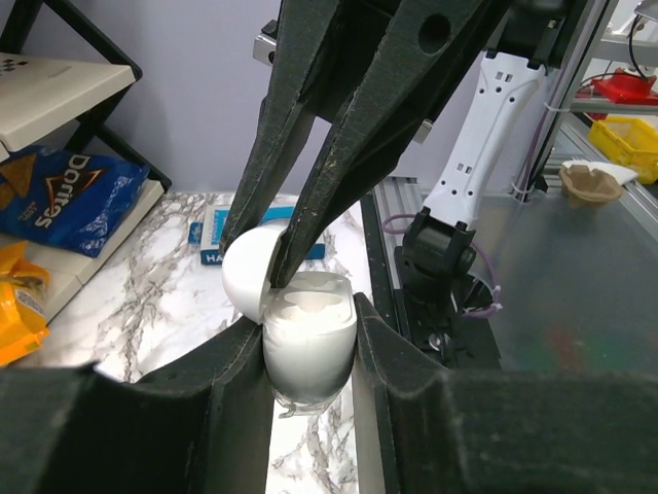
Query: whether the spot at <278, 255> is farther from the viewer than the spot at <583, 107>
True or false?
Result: False
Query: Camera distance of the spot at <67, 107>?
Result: Roughly 493 mm from the viewpoint.
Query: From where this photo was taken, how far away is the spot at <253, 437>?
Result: It's about 98 mm away.
